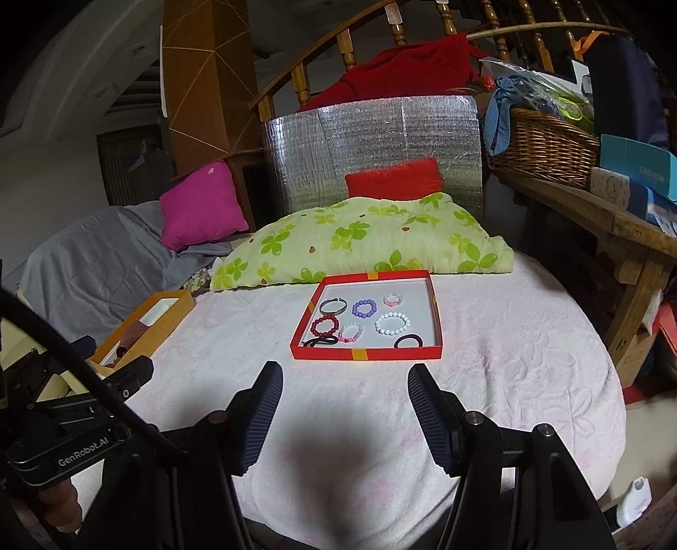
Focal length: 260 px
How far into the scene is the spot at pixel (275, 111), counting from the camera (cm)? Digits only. 109.3
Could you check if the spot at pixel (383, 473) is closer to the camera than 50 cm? Yep
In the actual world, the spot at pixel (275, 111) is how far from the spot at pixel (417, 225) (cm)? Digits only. 107.3
